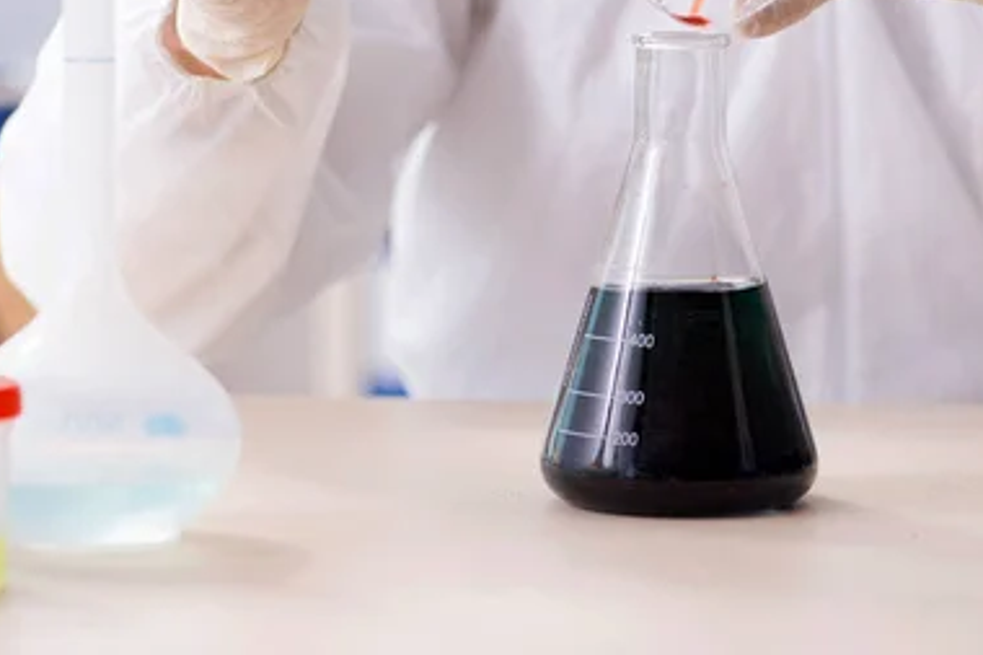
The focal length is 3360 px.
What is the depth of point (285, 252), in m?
1.649
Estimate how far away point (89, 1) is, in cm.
114.9
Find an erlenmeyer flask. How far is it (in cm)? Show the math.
Position in the image: (679, 327)
Edges: (679, 32), (679, 513)
Size in the image = 513 - 32 = 481 px
Real size: about 17.2 cm
Distance from the camera = focal length * real size / size in the image = 3360 * 17.2 / 481 = 120.1 cm
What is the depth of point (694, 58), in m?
1.215
